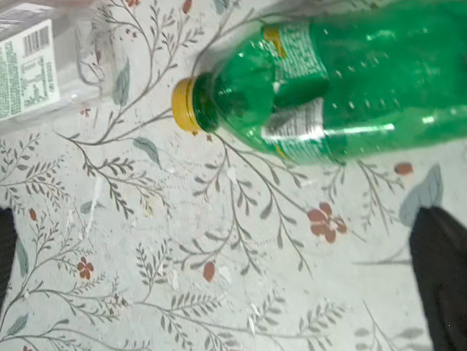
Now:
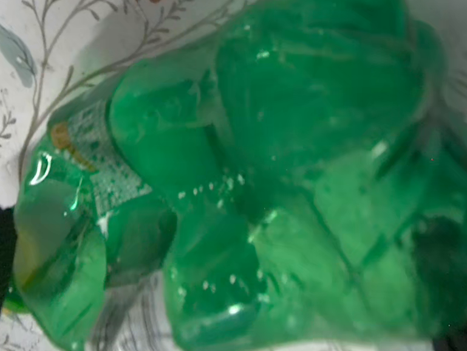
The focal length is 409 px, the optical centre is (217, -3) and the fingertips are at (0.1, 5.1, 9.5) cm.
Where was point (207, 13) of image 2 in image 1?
out of view
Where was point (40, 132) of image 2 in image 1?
[224, 40]
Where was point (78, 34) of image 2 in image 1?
out of view
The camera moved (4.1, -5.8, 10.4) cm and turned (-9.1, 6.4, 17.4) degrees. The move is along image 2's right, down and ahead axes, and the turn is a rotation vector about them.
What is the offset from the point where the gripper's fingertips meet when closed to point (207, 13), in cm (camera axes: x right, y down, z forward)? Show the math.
Match in image 1: out of view, so can't triangulate
Estimated depth ≈ 12.2 cm
Right of the camera = (x - centre x) * depth / focal length = (207 - 217) * 12.2 / 409 = -0.3 cm
Down from the camera = (y - centre y) * depth / focal length = (13 - (-3)) * 12.2 / 409 = 0.5 cm
From the fingertips = (right, down, depth) - fingertips = (-0.3, 0.5, 12.2) - (0.1, 5.1, 9.5) = (-0.4, -4.6, 2.7) cm
If I closed now, would that point be between the fingertips? no
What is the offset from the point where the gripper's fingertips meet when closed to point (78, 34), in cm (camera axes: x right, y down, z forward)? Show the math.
Match in image 1: out of view, so can't triangulate
Estimated depth ≈ 14.2 cm
Right of the camera = (x - centre x) * depth / focal length = (78 - 217) * 14.2 / 409 = -4.8 cm
Down from the camera = (y - centre y) * depth / focal length = (34 - (-3)) * 14.2 / 409 = 1.3 cm
From the fingertips = (right, down, depth) - fingertips = (-4.8, 1.3, 14.2) - (0.1, 5.1, 9.5) = (-4.9, -3.8, 4.7) cm
If I closed now, would that point be between the fingertips? no
